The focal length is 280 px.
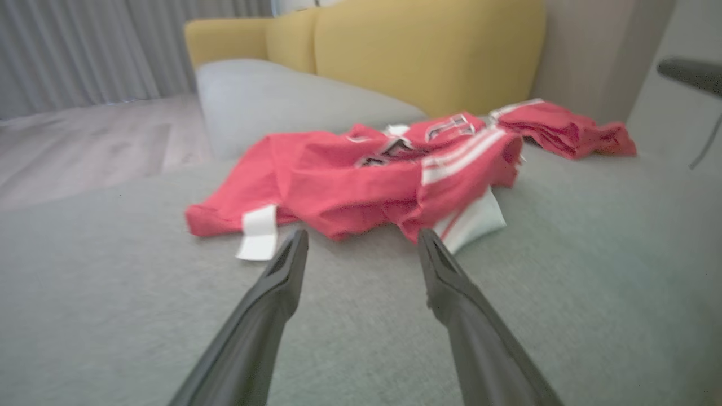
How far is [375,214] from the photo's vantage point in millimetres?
214

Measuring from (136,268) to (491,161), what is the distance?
265mm

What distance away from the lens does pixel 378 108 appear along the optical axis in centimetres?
74.1

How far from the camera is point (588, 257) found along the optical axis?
0.688ft

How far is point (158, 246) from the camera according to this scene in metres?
0.211

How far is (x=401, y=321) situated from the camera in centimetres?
16.0

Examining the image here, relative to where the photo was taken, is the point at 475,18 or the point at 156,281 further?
the point at 475,18

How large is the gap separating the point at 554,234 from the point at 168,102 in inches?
128.23

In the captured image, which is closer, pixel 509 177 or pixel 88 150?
pixel 509 177

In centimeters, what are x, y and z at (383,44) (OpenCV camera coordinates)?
(7.9, -60.1, 95.8)

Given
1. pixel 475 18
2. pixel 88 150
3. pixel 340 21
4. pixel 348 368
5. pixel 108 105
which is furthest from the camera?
pixel 108 105

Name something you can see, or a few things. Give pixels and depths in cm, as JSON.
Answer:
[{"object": "garment", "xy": [361, 180], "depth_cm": 20.2}]

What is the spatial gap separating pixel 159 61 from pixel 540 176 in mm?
3657

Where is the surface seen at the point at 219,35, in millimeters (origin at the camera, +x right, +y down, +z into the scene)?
(-1166, -1484, 2208)

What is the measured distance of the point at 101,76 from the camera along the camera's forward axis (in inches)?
100.87

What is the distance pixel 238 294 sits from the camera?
173 millimetres

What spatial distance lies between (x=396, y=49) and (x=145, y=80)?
3071 millimetres

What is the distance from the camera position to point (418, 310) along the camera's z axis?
16.7 centimetres
